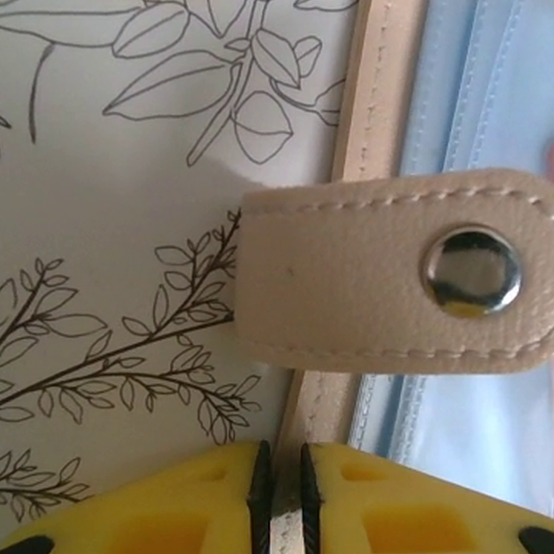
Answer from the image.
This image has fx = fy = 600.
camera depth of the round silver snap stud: 56 mm
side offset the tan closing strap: Right: 7 mm
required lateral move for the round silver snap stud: Right
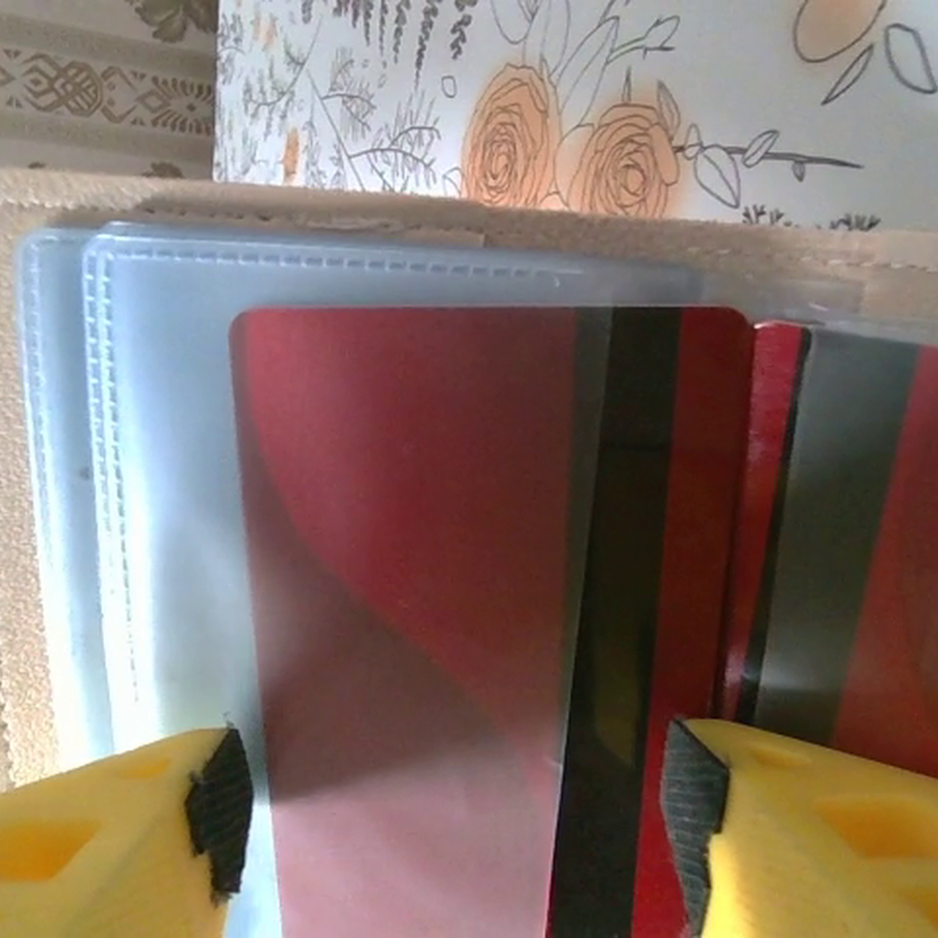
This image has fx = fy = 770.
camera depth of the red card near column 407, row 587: 83 mm
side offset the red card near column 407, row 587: Left: 6 mm
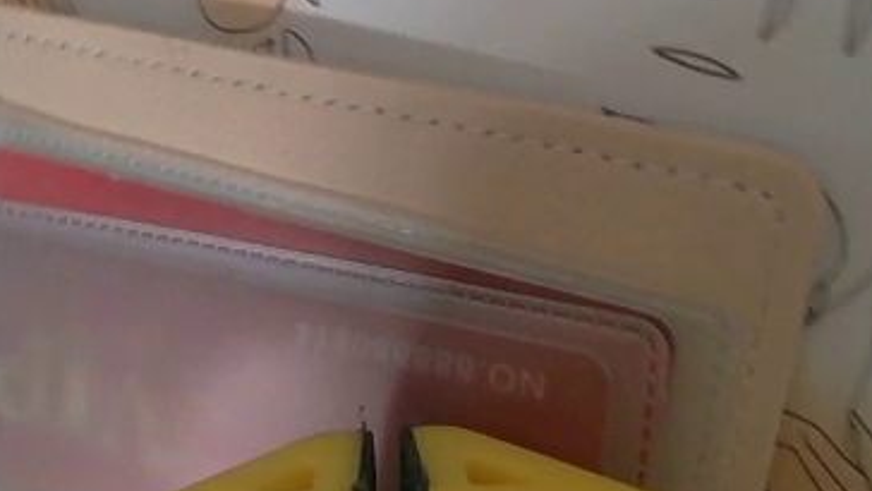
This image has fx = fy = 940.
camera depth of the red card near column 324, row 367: 100 mm
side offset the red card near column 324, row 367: Left: 7 mm
